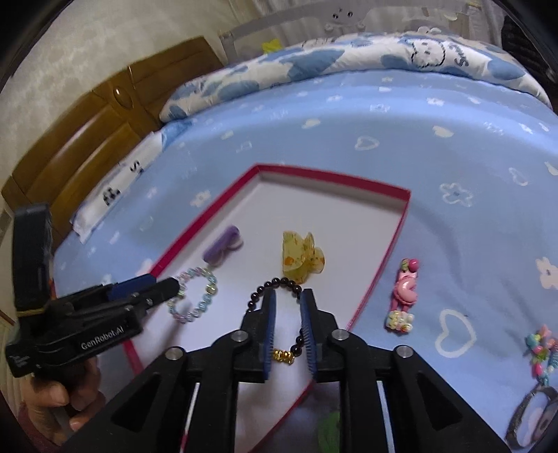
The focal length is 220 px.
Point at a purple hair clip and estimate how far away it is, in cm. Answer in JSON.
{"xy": [231, 239], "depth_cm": 23.0}
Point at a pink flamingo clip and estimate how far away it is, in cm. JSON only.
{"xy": [400, 320], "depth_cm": 12.8}
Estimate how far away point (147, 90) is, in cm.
86.5
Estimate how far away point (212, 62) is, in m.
1.165
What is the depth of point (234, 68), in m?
0.841
